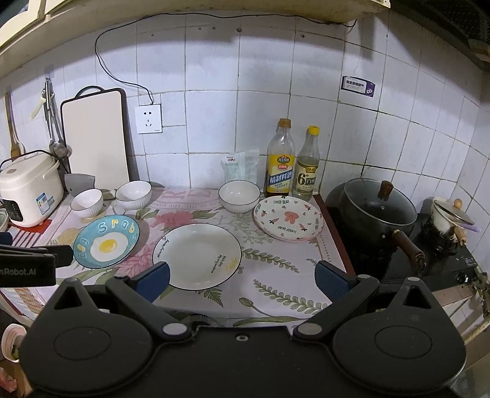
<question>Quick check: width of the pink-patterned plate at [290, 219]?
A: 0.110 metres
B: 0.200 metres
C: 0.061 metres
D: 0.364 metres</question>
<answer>B</answer>
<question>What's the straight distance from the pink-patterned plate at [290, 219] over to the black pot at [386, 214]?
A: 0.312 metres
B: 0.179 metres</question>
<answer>A</answer>
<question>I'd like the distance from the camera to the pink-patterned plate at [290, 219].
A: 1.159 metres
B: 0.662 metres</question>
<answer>B</answer>
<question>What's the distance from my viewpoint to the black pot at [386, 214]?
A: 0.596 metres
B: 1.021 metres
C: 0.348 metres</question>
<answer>A</answer>
